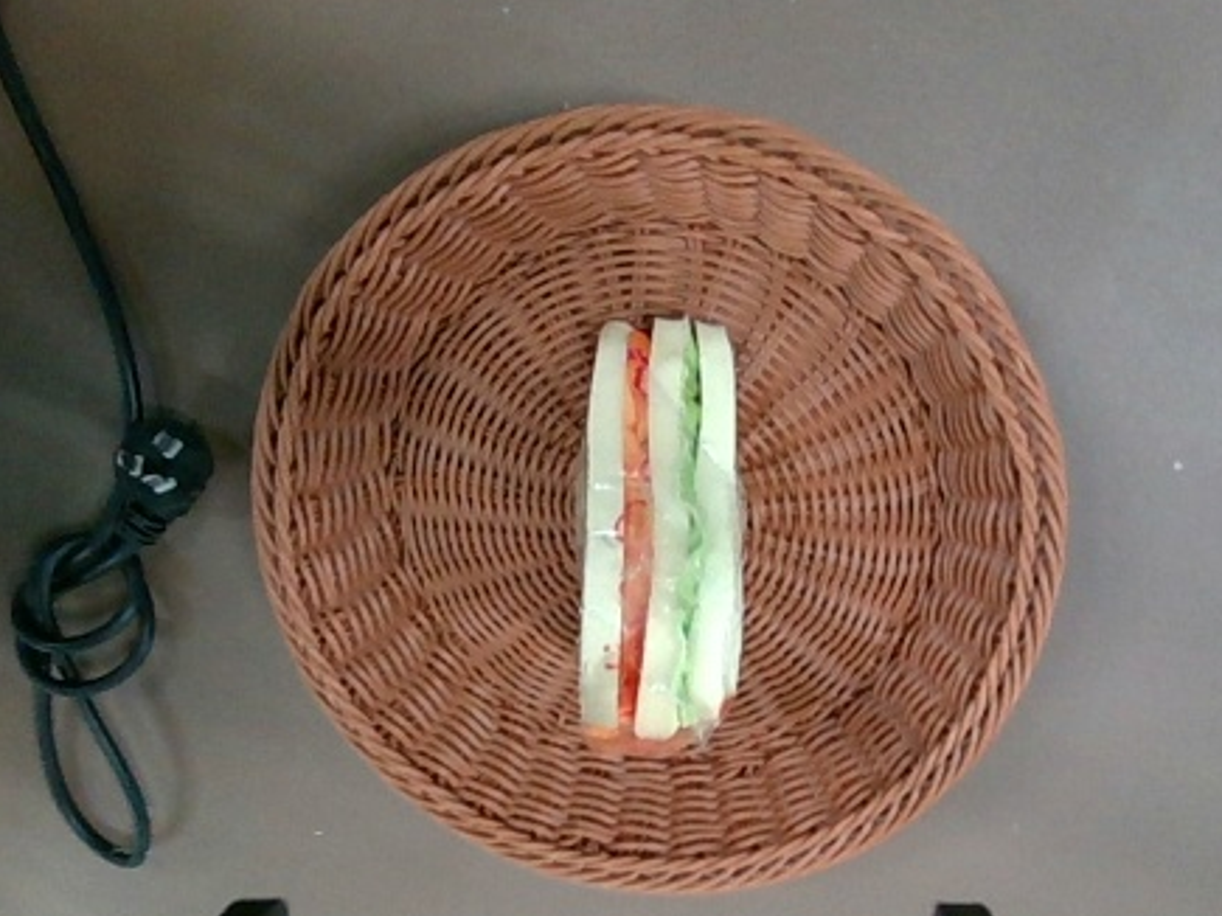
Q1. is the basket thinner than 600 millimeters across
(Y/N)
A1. Y.

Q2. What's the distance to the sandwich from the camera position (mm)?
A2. 355

